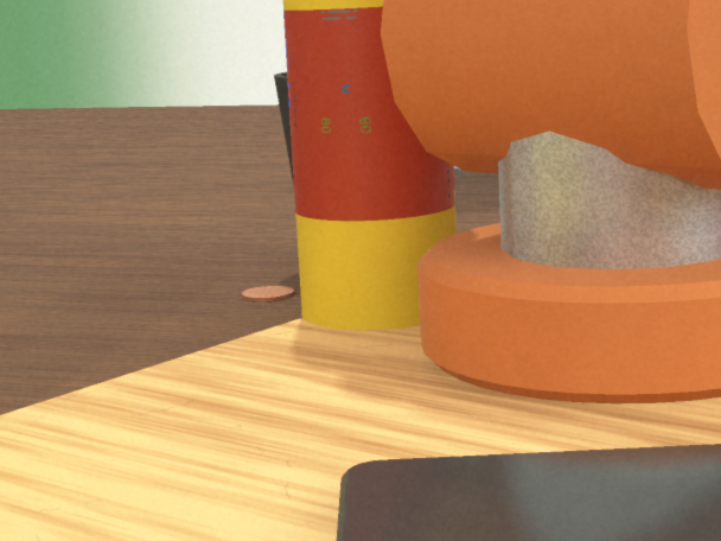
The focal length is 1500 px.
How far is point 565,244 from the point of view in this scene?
1.515 ft

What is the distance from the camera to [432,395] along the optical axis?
0.458 metres

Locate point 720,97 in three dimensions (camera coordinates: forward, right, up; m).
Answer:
(0.421, 0.101, 0.048)

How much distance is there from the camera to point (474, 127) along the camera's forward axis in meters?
0.476

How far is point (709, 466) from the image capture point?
14.11 inches

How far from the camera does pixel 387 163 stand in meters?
0.532

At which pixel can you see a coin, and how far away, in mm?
(268, 293), 611 mm

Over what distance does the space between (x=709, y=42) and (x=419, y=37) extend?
0.096 metres

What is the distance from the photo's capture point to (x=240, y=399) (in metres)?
0.466

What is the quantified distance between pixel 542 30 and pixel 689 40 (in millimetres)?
48

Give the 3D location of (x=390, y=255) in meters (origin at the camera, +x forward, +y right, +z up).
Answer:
(0.538, 0.011, 0.005)

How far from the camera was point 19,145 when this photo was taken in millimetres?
1234

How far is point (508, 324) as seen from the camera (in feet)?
1.463
